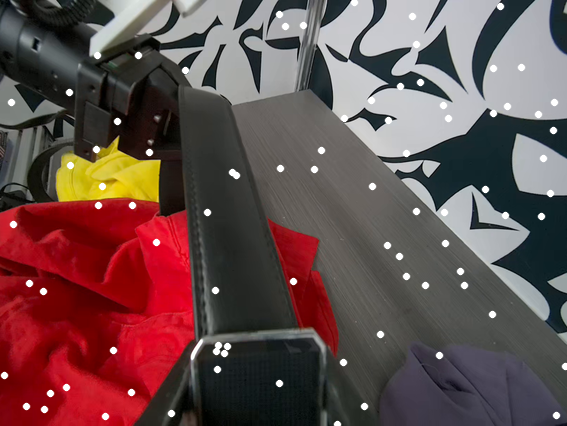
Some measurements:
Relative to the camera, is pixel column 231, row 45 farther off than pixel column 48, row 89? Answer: Yes
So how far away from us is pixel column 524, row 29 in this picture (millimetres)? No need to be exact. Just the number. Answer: 372
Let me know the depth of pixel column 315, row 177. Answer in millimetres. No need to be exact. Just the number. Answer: 548
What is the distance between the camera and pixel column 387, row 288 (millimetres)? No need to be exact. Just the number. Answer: 407
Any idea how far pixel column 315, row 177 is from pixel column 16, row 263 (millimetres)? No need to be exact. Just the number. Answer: 491
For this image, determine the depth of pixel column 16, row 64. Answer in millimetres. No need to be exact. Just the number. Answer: 143
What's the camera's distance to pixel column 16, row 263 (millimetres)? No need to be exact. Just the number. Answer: 205
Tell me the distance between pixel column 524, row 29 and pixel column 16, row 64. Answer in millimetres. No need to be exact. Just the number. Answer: 581
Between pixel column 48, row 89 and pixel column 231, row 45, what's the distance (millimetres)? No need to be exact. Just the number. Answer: 556
